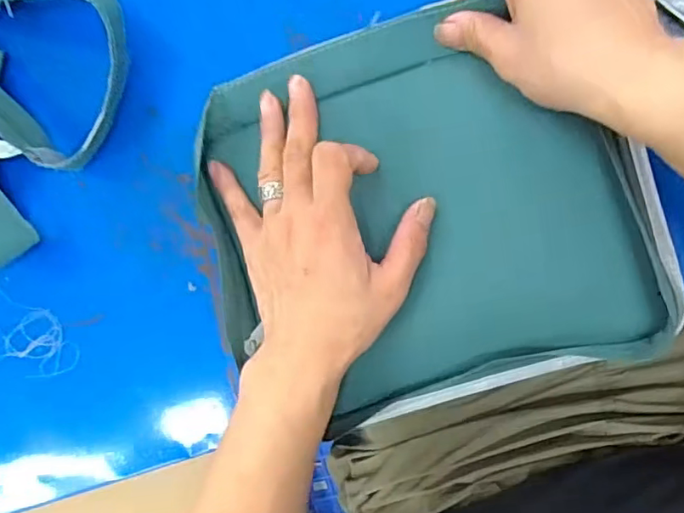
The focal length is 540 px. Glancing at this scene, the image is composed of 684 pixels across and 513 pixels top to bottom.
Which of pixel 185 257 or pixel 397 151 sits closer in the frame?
pixel 397 151

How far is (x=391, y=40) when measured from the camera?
36.7 centimetres

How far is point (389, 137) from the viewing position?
14.62 inches

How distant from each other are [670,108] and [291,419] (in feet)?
0.869

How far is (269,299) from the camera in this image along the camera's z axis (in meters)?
0.359

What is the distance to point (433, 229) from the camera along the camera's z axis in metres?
0.365

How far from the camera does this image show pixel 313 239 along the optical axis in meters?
0.340

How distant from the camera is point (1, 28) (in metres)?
0.452

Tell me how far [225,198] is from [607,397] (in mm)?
329

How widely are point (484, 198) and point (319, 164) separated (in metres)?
0.108

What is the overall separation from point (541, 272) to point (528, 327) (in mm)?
40

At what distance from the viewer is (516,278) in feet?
1.167

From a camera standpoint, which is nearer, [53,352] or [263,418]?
[263,418]

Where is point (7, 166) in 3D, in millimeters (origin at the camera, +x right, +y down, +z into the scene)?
(-232, -60, 445)

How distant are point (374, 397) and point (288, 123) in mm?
192

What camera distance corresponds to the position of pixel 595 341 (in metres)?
0.336

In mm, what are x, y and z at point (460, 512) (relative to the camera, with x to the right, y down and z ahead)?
(92, 199, 391)

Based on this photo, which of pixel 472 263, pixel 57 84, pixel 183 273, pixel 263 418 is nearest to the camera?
pixel 263 418

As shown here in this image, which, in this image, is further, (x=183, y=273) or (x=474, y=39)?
(x=183, y=273)

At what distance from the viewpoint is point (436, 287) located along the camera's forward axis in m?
0.369

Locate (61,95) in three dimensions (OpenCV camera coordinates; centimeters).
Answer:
(-20.6, -11.8, 47.3)

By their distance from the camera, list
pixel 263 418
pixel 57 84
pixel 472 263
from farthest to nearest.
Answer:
pixel 57 84, pixel 472 263, pixel 263 418

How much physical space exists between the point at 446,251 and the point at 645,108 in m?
0.150
